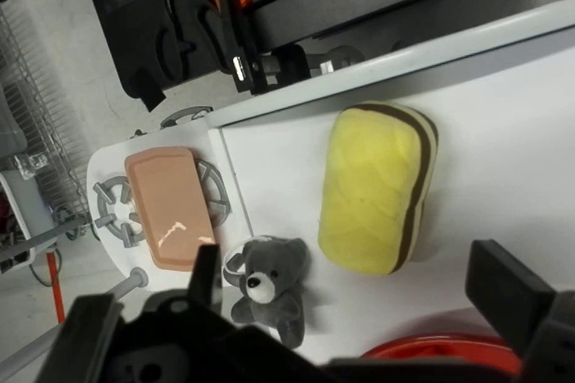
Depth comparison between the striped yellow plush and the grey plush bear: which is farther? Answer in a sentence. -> Of the striped yellow plush and the grey plush bear, the one sitting further away is the grey plush bear.
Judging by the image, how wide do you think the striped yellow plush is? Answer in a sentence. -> The width across the striped yellow plush works out to 4.8 centimetres.
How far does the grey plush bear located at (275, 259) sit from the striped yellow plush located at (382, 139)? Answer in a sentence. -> The actual distance between the striped yellow plush located at (382, 139) and the grey plush bear located at (275, 259) is close to 10.6 centimetres.
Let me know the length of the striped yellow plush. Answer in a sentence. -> The actual length of the striped yellow plush is close to 8.4 centimetres.
